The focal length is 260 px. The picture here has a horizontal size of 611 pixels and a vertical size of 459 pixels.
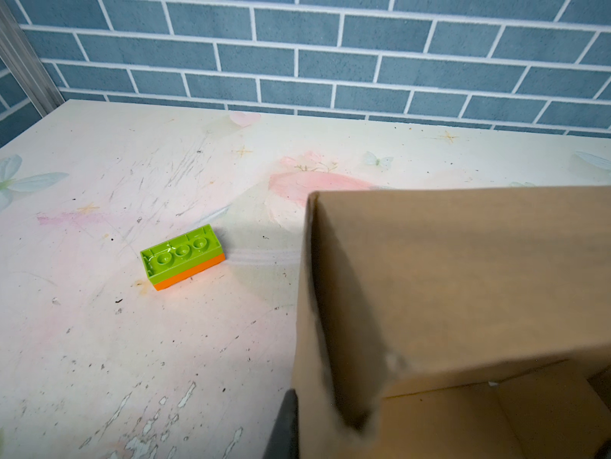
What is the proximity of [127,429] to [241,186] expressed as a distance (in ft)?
0.815

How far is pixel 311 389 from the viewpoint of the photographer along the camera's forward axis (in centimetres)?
7.0

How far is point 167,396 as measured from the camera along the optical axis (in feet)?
0.584

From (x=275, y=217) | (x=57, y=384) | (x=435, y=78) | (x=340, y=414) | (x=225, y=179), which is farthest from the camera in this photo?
(x=435, y=78)

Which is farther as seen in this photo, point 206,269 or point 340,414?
point 206,269

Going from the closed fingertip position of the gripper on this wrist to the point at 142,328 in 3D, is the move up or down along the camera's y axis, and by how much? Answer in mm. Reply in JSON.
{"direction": "down", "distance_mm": 20}

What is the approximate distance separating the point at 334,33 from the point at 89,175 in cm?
38.5

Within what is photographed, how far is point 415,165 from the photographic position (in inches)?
15.07

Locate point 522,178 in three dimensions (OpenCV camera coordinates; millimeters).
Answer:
(306, -65, 372)

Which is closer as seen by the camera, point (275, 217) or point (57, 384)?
point (57, 384)

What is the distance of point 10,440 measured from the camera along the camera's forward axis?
0.515 ft

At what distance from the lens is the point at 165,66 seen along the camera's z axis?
444mm

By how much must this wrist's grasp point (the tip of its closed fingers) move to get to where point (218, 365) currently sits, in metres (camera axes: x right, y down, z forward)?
(-0.066, 0.041, 0.103)

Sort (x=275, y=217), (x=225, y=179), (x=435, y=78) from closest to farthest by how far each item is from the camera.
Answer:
1. (x=275, y=217)
2. (x=225, y=179)
3. (x=435, y=78)

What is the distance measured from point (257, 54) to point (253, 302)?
1.220 feet

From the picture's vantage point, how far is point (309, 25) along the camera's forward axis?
1.292ft

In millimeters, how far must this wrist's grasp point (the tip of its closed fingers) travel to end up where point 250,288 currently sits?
158

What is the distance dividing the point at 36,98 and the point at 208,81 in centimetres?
30.3

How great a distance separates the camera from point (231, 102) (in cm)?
47.6

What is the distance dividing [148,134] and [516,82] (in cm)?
57.7

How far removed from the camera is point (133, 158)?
1.206 ft

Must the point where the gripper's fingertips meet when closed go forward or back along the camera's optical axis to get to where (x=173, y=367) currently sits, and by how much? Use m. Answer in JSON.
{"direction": "forward", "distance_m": 0.101}

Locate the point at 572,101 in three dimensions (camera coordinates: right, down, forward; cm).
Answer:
(42.8, -19.0, 43.5)

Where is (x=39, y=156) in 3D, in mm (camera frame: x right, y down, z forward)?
(-371, -95, 364)

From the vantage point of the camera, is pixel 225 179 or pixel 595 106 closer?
pixel 225 179

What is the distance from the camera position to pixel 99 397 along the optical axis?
0.577 ft

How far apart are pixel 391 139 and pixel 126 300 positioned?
16.06 inches
